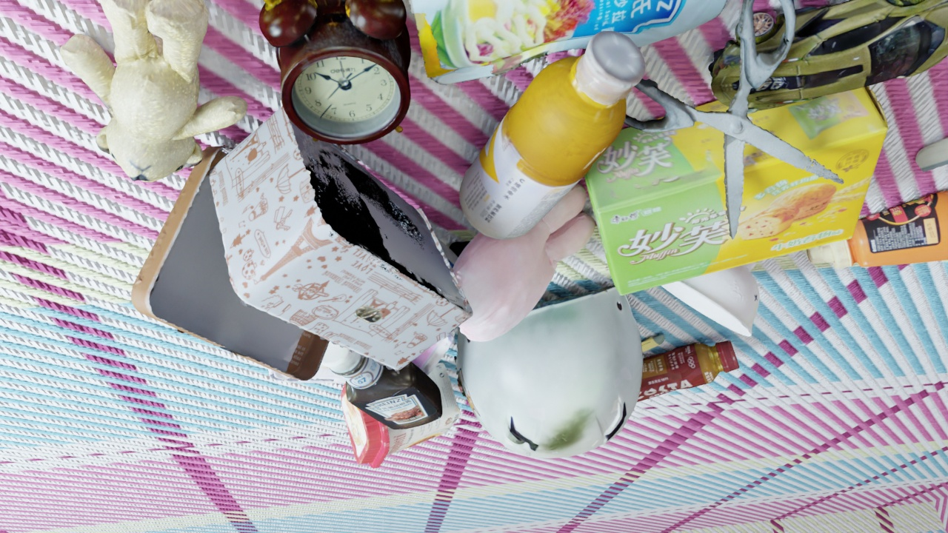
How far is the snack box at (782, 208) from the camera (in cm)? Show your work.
Opposite edges: (590, 206), (887, 131)
Physical size ≈ 25.2 cm
Apparent size = √((887 - 590)² + (206 - 131)²) = 306 px
Focal length ≈ 680 px
Distance = focal length · physical size / apparent size = 680 · 25.2 / 306 = 56.0 cm
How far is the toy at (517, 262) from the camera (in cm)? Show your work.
Opposite edges: (580, 185), (460, 332)
Physical size ≈ 16.5 cm
Apparent size = √((580 - 460)² + (332 - 185)²) = 190 px
Distance = focal length · physical size / apparent size = 680 · 16.5 / 190 = 59.1 cm
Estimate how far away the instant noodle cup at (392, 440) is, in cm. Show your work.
Opposite edges: (347, 428), (456, 400)
Physical size ≈ 14.2 cm
Apparent size = √((456 - 347)² + (428 - 400)²) = 113 px
Distance = focal length · physical size / apparent size = 680 · 14.2 / 113 = 85.5 cm
